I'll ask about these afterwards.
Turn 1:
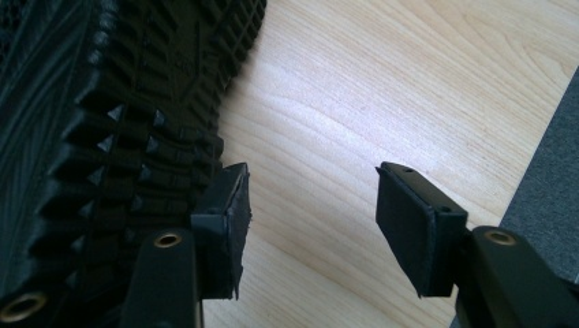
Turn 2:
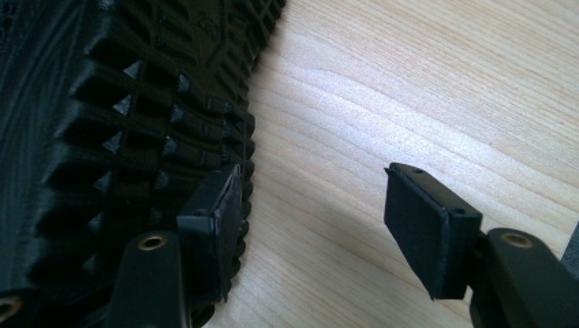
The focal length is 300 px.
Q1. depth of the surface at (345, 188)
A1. Approx. 14.0 centimeters.

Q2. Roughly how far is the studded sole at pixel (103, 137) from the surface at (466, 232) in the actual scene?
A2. Approx. 8.6 centimeters.

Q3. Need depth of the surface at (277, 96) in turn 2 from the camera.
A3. Approx. 15.4 centimeters.

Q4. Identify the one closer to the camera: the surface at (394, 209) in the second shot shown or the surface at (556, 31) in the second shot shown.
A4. The surface at (394, 209) in the second shot shown.

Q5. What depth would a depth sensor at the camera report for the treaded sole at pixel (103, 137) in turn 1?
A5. Approx. 8.3 centimeters.

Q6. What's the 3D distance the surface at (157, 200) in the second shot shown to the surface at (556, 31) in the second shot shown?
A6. Approx. 19.6 centimeters.

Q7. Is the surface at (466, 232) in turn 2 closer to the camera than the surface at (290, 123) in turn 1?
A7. Yes.

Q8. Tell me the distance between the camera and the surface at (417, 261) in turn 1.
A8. Approx. 7.7 centimeters.

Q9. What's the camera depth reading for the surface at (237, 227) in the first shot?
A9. Approx. 8.2 centimeters.

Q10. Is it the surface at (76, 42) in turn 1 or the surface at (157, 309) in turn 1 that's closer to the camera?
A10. The surface at (157, 309) in turn 1.

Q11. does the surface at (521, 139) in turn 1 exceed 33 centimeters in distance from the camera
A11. No.

